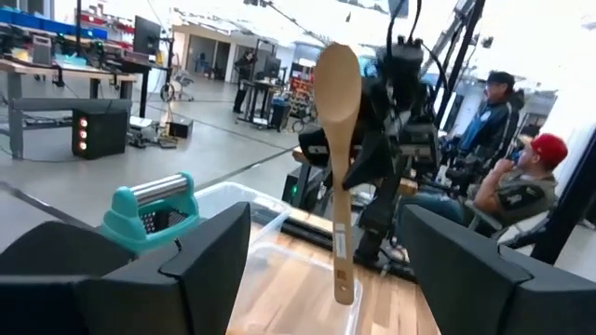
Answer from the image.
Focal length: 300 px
How far away does the light wooden spoon at (339, 140) sit from the point where this was shot? (in inches) Digits only.
13.5
Left of the end effector or right of it, where's the light wooden spoon at (339, 140)?
right
